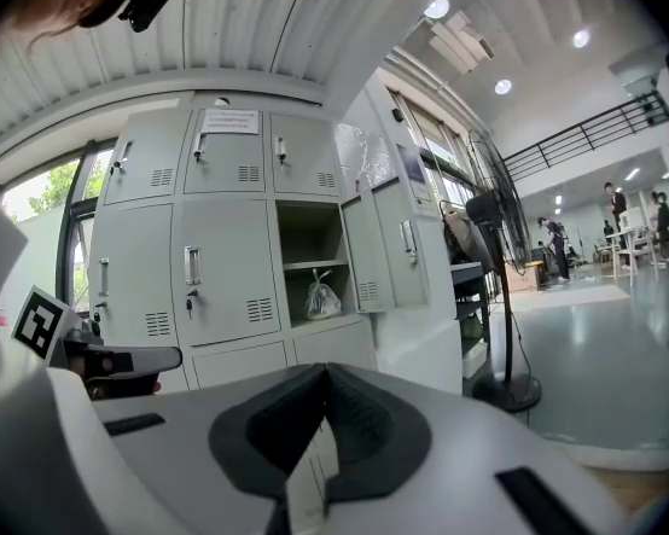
Judging by depth only, is the open locker at <315, 274> nearer to the viewer than the point at <463, 201>? Yes or no? Answer: yes
At what distance from the camera does the point at <314, 371> appear? Measure in centimeters. A rough figure will do. Answer: about 10 cm
Let me know whether the point at <268, 234> is farther from the camera than 30 cm. Yes or no? Answer: yes
which one is more distant the point at <197, 298> or the point at <372, 289> Answer: the point at <372, 289>
distance camera the point at <431, 150>
Measure in centimeters. A rough figure will do. Answer: about 280 cm
distance camera the point at <201, 135>
Measure in centimeters. A rough figure will do. Answer: about 48 cm
